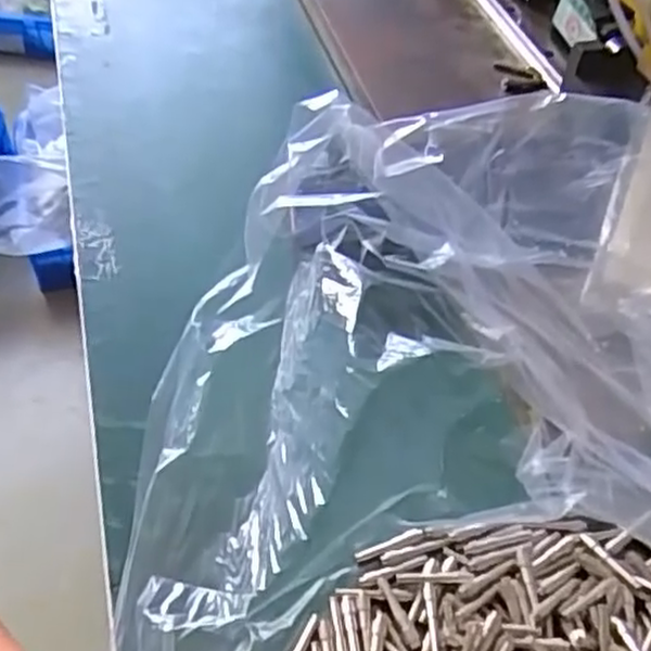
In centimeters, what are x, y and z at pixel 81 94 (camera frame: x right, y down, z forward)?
(-16.6, -15.7, 52.3)

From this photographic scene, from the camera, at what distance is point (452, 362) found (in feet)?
0.956

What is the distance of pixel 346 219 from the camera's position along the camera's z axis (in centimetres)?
32.7

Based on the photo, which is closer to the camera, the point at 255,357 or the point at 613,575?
the point at 613,575

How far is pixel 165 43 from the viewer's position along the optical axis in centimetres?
57.7

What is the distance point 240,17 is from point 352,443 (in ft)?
1.426

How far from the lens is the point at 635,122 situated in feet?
0.961

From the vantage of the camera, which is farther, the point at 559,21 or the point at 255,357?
the point at 559,21

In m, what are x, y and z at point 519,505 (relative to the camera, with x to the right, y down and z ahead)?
(0.077, 0.072, 0.314)

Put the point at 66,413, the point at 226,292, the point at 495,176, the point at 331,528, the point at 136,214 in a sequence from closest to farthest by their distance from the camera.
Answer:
the point at 331,528 < the point at 495,176 < the point at 226,292 < the point at 136,214 < the point at 66,413

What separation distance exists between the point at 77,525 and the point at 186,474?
0.952 meters

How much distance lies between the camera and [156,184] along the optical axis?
18.40 inches

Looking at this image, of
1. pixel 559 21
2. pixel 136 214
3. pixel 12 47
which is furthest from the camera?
pixel 12 47

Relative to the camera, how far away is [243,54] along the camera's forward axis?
0.571m

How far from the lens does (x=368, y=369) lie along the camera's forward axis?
11.26 inches

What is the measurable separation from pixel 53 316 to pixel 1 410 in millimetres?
200

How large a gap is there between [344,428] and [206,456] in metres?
0.067

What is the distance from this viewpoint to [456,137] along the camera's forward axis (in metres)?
0.304

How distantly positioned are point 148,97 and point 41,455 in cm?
87.5

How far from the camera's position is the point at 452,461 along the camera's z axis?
306 millimetres

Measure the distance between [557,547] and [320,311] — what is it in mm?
134

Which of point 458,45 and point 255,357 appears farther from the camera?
point 458,45

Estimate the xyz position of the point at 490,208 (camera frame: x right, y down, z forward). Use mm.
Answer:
(63, -45, 299)
